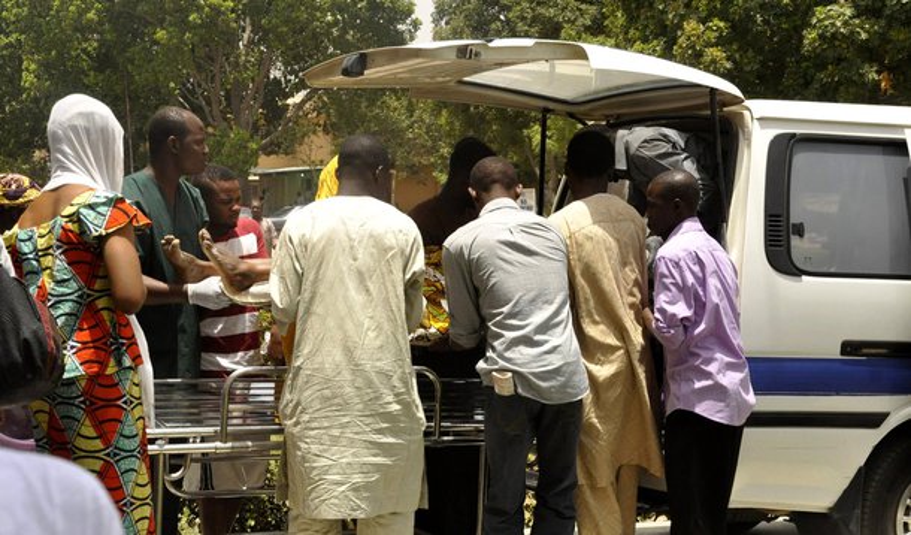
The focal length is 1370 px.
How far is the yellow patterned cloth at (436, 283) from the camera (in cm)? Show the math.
Edge pixels: (438, 245), (434, 330)
Actual size ≈ 35.5 cm
Apparent size = √((438 − 434)² + (330 − 245)²) = 85 px
Depth = focal length × actual size / apparent size = 1370 × 35.5 / 85 = 572.2 cm
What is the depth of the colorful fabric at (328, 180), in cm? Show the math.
Edge pixels: (336, 154), (327, 198)
Actual size ≈ 18.7 cm
Apparent size = √((336 − 327)² + (198 − 154)²) = 45 px
Depth = focal length × actual size / apparent size = 1370 × 18.7 / 45 = 569.3 cm
